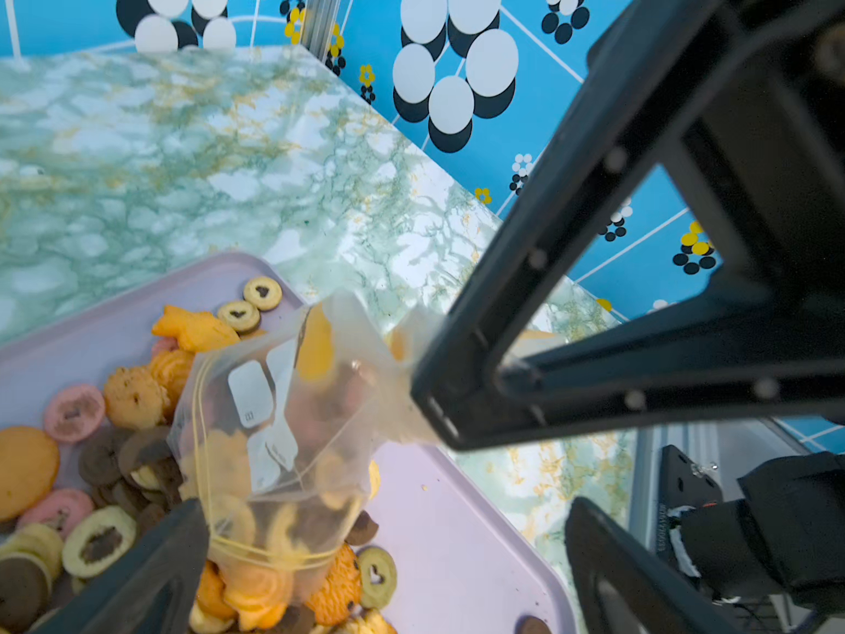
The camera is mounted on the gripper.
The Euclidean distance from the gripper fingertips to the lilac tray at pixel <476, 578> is 22 cm.
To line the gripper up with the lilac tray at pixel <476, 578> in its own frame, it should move 7 cm right and 19 cm down.
